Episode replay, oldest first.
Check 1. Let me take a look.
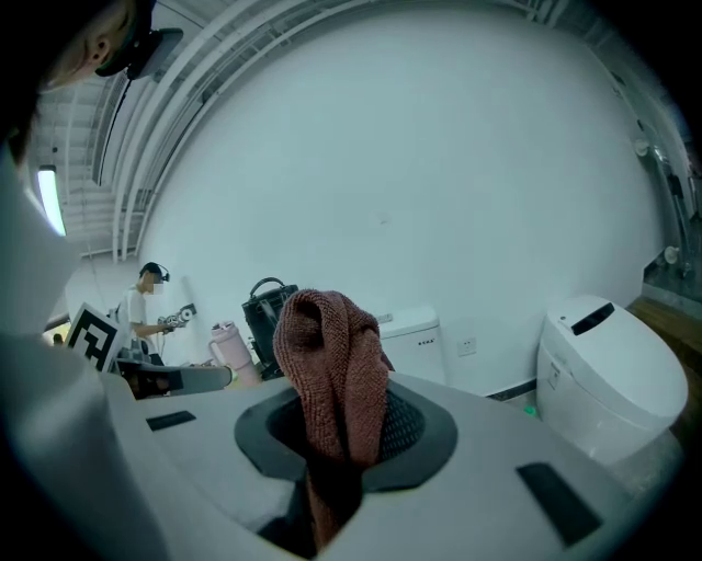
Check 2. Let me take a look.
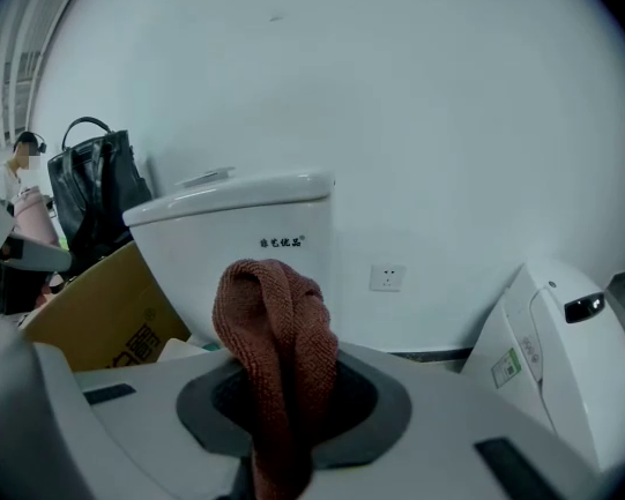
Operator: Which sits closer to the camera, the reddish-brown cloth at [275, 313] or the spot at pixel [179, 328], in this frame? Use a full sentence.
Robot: When the reddish-brown cloth at [275, 313] and the spot at pixel [179, 328] are compared by distance to the camera, the closer is the reddish-brown cloth at [275, 313].
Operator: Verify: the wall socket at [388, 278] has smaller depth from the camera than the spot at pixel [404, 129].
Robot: No.
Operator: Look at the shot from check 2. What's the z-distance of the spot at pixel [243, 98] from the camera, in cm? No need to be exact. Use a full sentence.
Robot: From the lens, the spot at pixel [243, 98] is about 27 cm away.
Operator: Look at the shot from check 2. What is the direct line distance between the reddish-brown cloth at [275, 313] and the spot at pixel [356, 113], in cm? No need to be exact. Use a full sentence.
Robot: The real-world distance between the reddish-brown cloth at [275, 313] and the spot at pixel [356, 113] is approximately 35 cm.
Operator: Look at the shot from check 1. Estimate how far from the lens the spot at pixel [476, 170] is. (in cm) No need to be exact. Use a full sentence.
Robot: The spot at pixel [476, 170] has a depth from the camera of 47 cm.
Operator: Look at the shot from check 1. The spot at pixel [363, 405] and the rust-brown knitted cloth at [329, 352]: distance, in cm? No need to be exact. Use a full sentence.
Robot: distance from the spot at pixel [363, 405] to the rust-brown knitted cloth at [329, 352] is roughly 3 cm
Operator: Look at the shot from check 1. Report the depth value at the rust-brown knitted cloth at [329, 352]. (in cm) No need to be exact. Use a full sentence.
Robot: The z-distance from the camera to the rust-brown knitted cloth at [329, 352] is 8 cm.
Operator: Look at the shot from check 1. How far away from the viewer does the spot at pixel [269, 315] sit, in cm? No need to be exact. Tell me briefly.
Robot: The depth of the spot at pixel [269, 315] is 55 cm.
